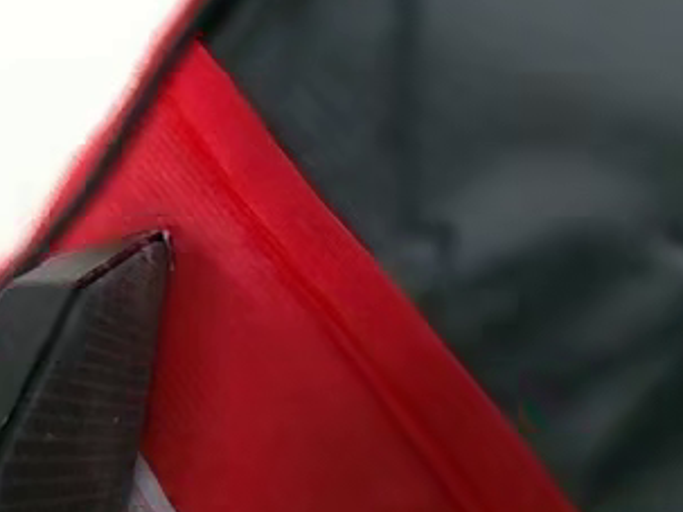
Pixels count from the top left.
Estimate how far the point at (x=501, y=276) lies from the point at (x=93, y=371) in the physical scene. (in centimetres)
4.8 cm
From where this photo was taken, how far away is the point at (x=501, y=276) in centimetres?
10.4 cm
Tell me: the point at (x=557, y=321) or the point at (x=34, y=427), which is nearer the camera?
the point at (x=34, y=427)
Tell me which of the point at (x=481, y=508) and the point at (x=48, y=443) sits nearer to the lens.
the point at (x=48, y=443)
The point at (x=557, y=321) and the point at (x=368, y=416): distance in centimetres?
2.4 cm
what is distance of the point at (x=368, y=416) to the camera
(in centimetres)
9.8 cm
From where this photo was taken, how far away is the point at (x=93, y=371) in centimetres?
8.0 cm
